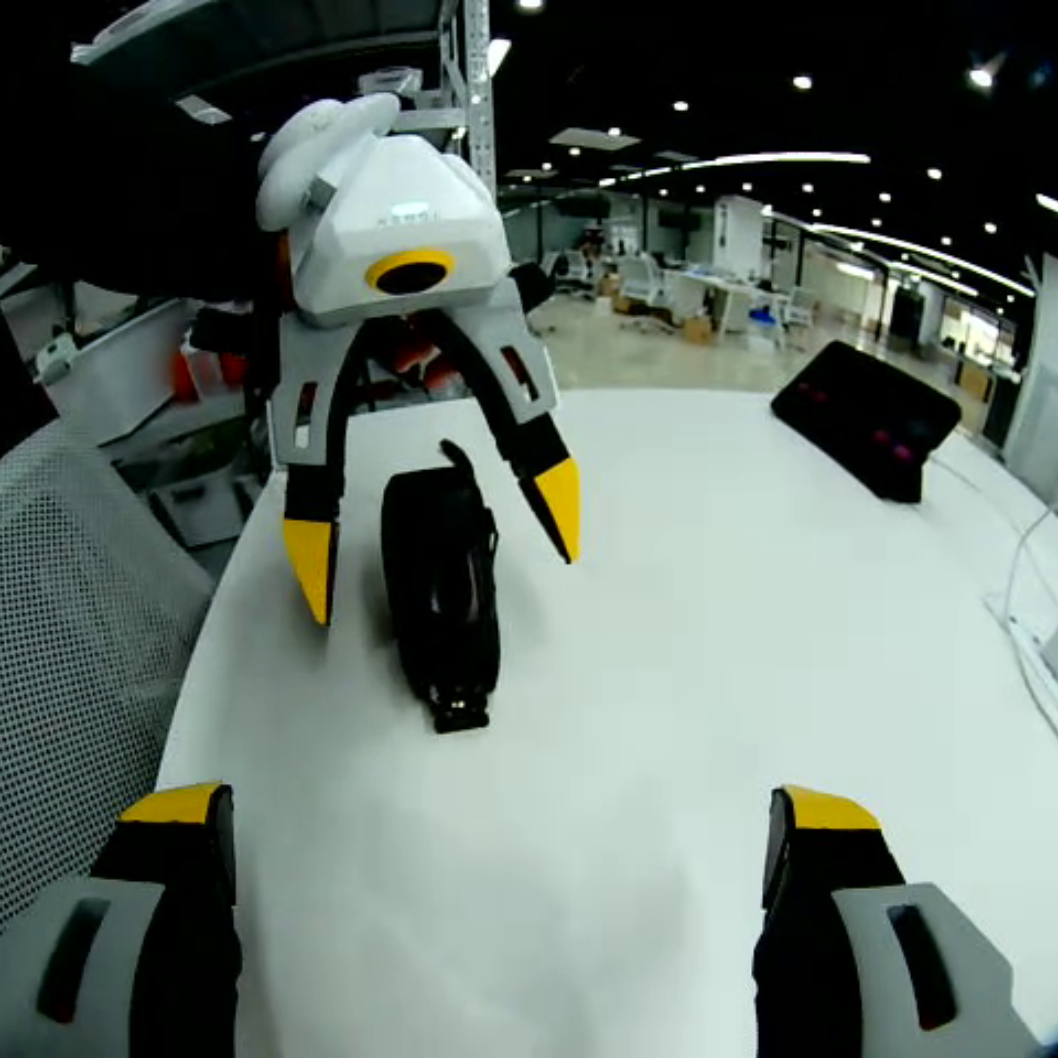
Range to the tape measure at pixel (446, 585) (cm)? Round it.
19 centimetres

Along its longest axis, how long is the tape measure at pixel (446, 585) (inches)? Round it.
5 inches

